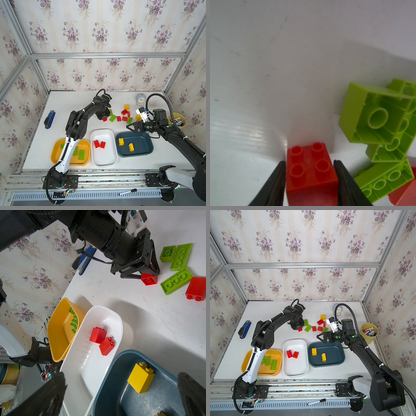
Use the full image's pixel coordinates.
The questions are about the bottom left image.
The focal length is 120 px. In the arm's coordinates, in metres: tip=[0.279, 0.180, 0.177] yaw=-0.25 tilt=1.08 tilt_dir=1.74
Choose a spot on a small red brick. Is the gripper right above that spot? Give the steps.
Small red brick: pixel (148, 279)
Spot straight below the gripper: (162, 375)
Gap right in the picture ~ -0.013 m
Gap up in the picture ~ 0.208 m
Picture right, in the arm's axes = (cos(yaw), sin(yaw)) = (cos(-0.25), sin(-0.25)) = (0.969, -0.247)
Picture up, in the arm's axes = (-sin(yaw), cos(yaw)) = (0.247, 0.969)
Move = gap right * picture right + gap up * picture up = -0.013 * (0.969, -0.247) + 0.208 * (0.247, 0.969) = (0.039, 0.205) m
New position = tip + move = (0.279, 0.180) + (0.039, 0.205) = (0.318, 0.385) m
Length of the move = sqrt(0.039**2 + 0.205**2) = 0.209 m
Lined up (within 0.02 m)? 0.209 >= 0.02, so no
